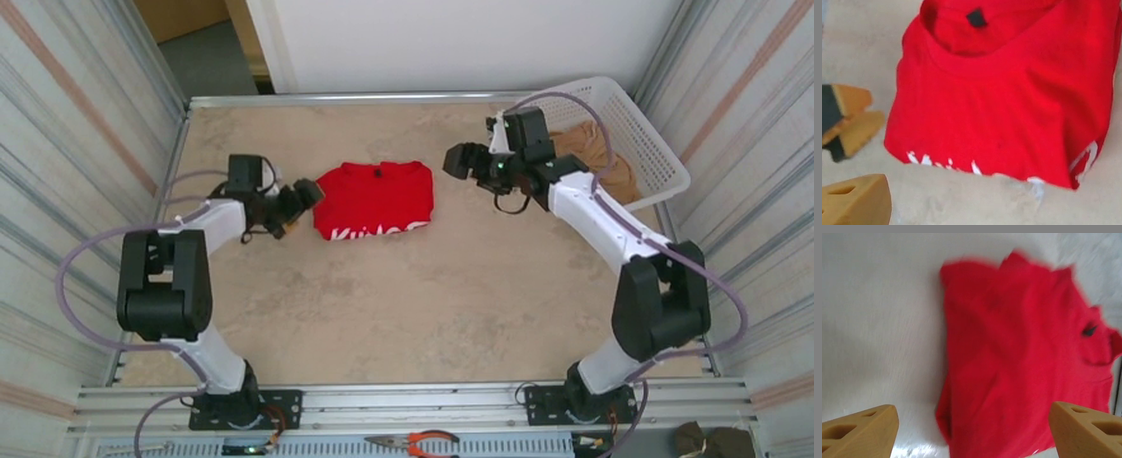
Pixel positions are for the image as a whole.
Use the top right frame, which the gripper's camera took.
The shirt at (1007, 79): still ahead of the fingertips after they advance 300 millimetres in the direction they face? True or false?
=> false
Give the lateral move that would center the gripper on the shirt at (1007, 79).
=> Something like 1 millimetre to the left.
